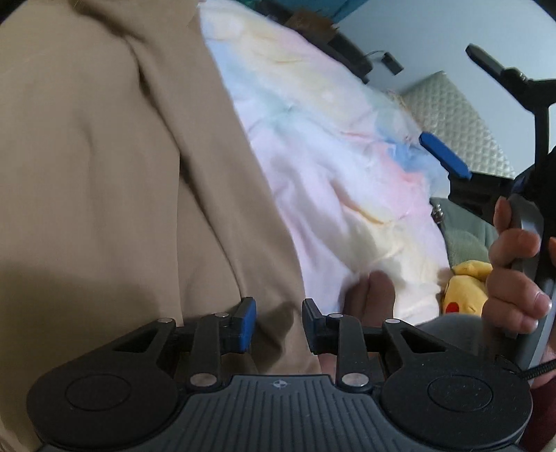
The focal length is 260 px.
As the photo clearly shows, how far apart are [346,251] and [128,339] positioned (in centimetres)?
23.4

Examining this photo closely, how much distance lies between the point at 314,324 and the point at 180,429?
76 millimetres

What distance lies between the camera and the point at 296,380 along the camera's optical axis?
0.060 m

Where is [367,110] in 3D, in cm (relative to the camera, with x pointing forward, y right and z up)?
(68.9, 26.6, 41.5)

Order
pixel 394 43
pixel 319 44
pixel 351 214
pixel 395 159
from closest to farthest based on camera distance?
pixel 351 214 → pixel 395 159 → pixel 319 44 → pixel 394 43

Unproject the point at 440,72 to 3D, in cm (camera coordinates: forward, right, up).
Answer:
(115.7, 104.1, 112.5)

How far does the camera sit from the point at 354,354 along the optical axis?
73mm

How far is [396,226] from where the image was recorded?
0.415 m

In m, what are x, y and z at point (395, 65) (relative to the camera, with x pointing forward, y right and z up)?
(1.398, 0.825, 1.291)

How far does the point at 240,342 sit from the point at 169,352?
0.034m

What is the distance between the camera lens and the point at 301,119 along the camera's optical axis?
1.165 ft

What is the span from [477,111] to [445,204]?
1105 mm

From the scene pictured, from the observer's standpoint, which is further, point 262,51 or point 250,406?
point 262,51

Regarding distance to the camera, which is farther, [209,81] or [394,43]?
[394,43]

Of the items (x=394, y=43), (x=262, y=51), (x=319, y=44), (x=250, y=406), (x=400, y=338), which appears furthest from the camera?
(x=394, y=43)

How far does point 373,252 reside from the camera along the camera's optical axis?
31.6 cm

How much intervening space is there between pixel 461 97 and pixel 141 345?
71.04 inches

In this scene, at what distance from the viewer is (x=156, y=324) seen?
90 millimetres

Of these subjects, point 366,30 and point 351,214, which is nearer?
point 351,214

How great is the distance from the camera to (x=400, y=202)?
1.576 feet

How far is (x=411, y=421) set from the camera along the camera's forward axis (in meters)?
0.041

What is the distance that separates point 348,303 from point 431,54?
6.471ft

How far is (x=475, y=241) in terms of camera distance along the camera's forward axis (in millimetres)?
588
